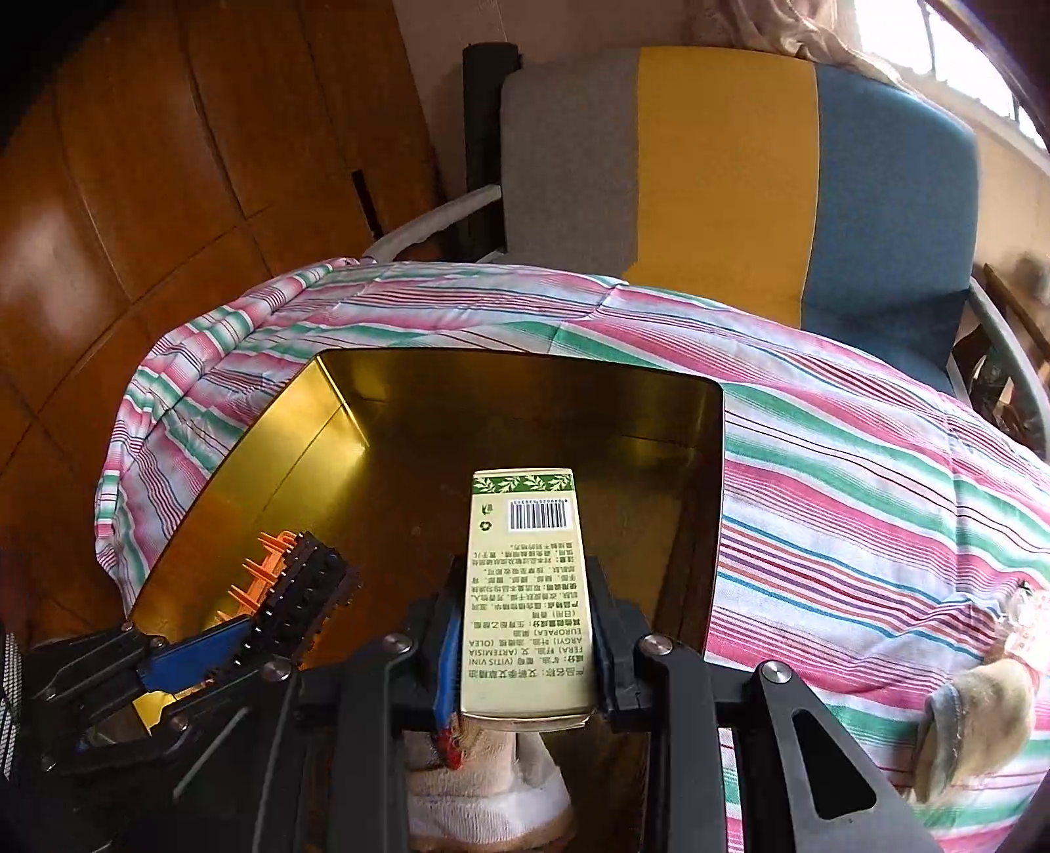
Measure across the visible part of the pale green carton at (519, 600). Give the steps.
Actual span ≈ 3.0 cm
Edges: (464, 600), (589, 600)
Span in the image = 589 − 464 = 125 px
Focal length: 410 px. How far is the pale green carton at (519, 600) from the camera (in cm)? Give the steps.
Distance = focal length × actual span ÷ span in the image = 410 × 3.0 ÷ 125 = 9.8 cm
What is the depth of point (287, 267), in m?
0.917
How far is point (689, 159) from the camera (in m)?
0.580
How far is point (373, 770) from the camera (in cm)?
4.4
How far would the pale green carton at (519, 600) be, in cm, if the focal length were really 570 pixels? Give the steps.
Distance = focal length × actual span ÷ span in the image = 570 × 3.0 ÷ 125 = 13.7 cm
